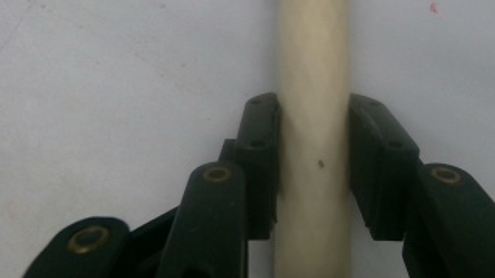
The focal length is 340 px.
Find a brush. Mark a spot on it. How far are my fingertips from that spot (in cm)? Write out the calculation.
Where the fingertips would meet: pixel (310, 132), depth ~ 11.2 cm
Brush: pixel (313, 82), depth ~ 8.9 cm
Forward = object depth - fingertip depth = 8.9 - 11.2 = -2.3 cm
Right of the fingertips ~ -0.1 cm
Down from the fingertips ~ -1.4 cm
Total distance = sqrt(forward**2 + right**2 + down**2) = sqrt((-2.3)**2 + (-0.1)**2 + (-1.4)**2) = 2.7 cm
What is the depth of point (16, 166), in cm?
10.6
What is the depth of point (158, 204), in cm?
10.5
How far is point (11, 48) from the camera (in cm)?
11.5
